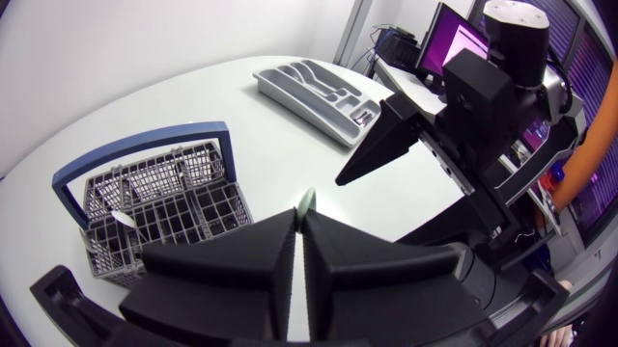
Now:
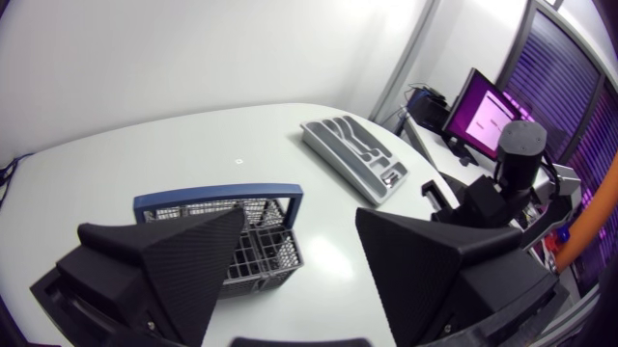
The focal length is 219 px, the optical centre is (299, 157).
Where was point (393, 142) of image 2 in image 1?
[362, 81]
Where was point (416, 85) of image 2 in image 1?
[382, 26]
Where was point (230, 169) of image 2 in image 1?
hidden
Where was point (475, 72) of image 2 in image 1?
[443, 6]
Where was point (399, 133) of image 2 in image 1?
[370, 76]
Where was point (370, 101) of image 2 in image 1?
[334, 47]
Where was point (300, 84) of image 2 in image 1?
[253, 37]
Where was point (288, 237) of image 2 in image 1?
[232, 192]
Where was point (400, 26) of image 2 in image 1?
out of view
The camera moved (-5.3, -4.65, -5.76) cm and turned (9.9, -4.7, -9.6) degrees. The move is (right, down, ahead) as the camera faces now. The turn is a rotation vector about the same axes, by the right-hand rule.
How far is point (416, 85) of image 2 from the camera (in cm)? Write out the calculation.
In image 1: (382, 26)
Lens distortion: too large to triangulate
Estimated depth ≈ 141.7 cm
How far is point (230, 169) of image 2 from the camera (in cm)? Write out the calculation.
In image 1: hidden, so can't triangulate
Estimated depth ≈ 54.5 cm
